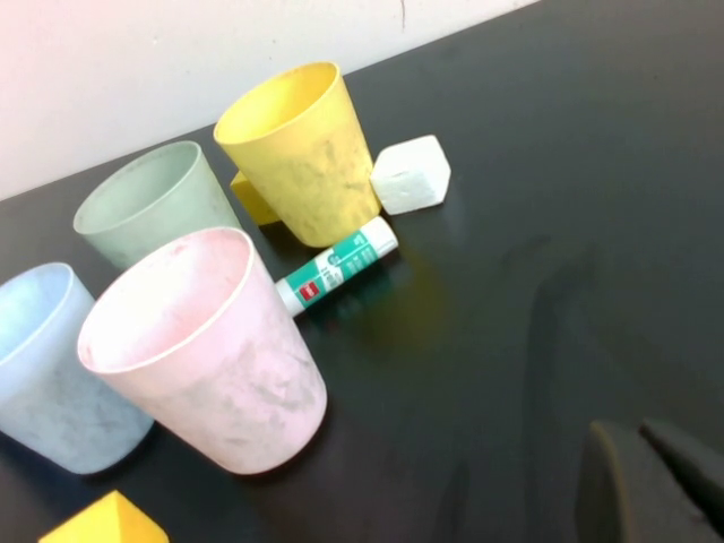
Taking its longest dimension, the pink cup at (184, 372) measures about 10 cm.
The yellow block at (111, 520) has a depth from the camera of 25 cm.
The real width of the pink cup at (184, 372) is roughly 7 cm.
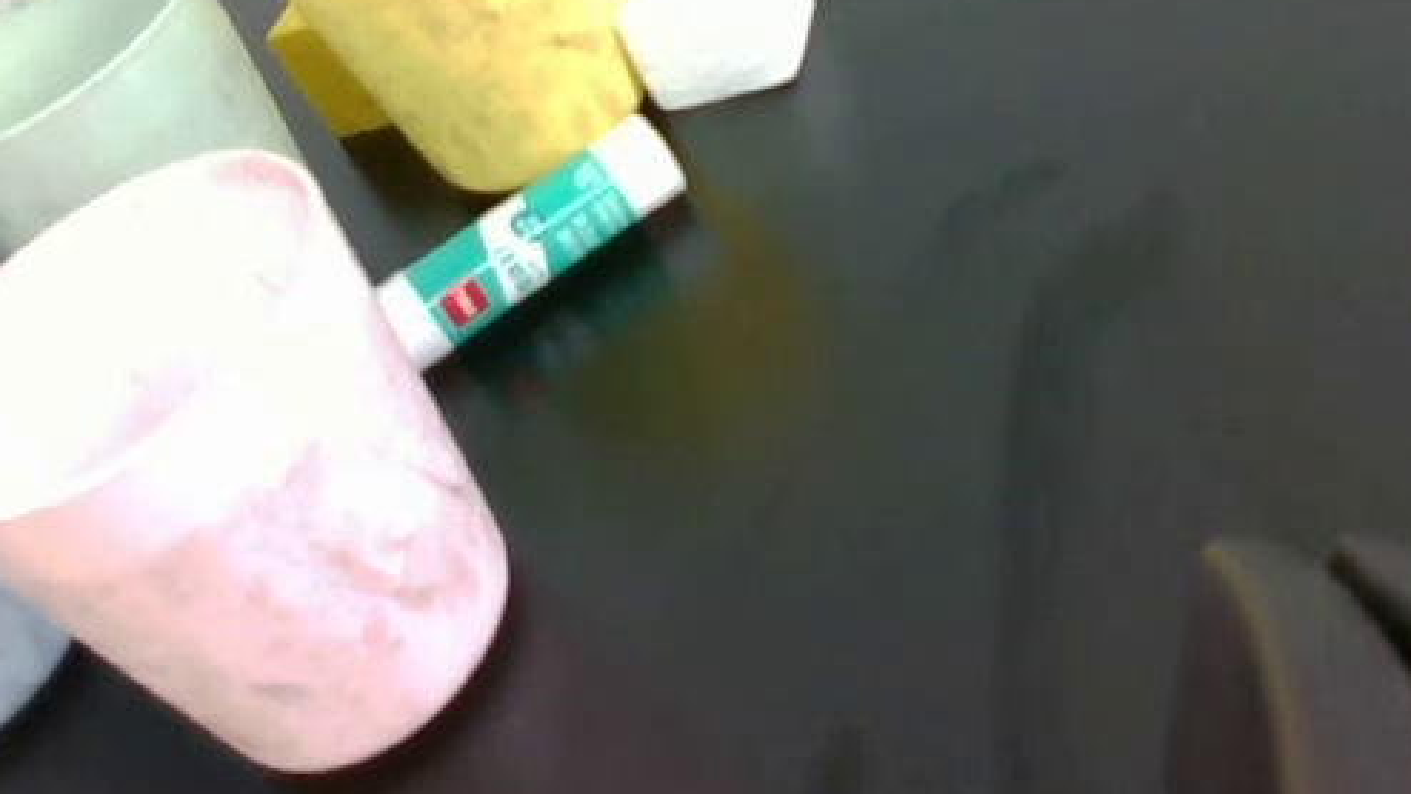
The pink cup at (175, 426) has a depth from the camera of 24 cm.
